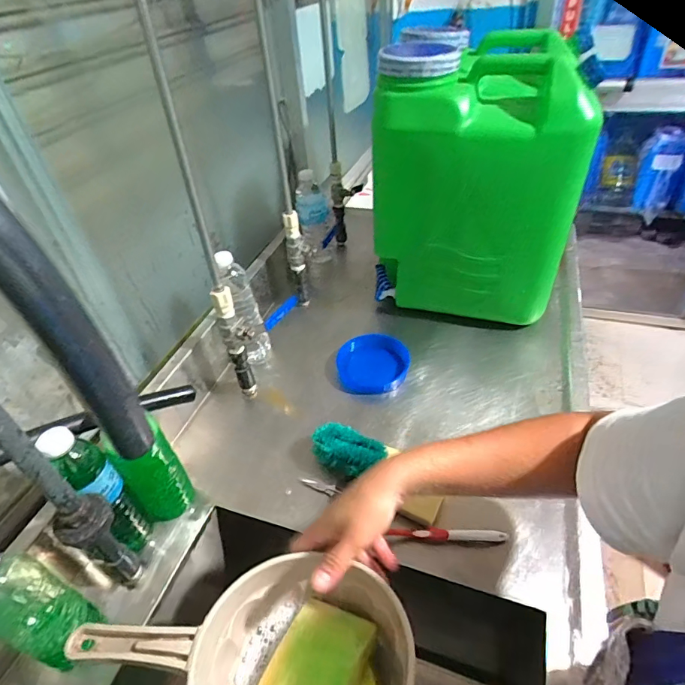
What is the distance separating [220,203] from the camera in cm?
84.5

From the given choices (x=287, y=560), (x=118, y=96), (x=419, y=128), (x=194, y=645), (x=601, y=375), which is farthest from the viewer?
(x=601, y=375)

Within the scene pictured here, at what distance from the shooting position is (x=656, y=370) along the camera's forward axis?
72.28 inches

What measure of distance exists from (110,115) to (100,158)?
95mm

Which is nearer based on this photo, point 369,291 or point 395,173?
point 395,173

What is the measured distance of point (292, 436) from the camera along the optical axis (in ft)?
2.336

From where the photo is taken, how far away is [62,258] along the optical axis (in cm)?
58.3

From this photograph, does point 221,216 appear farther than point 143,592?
Yes

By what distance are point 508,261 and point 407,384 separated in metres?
0.259

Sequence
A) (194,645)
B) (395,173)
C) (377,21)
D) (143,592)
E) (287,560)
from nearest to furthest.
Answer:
(194,645) → (287,560) → (143,592) → (395,173) → (377,21)

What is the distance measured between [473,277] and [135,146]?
681 mm

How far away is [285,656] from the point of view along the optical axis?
0.401m

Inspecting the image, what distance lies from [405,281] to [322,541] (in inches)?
20.12

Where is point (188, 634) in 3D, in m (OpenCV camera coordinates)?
(-0.130, 0.247, 0.378)

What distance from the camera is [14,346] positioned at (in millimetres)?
562

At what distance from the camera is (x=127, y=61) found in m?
0.740

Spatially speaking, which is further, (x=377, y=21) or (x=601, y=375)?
(x=601, y=375)

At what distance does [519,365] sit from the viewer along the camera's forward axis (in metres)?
0.766

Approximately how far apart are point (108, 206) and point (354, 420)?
69.2 cm

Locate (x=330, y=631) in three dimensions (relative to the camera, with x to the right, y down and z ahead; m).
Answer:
(-0.012, 0.268, 0.415)

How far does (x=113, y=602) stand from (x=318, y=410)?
0.360 meters

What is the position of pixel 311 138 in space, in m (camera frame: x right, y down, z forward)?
(-0.068, -0.447, 0.980)

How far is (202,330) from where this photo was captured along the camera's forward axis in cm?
71.8
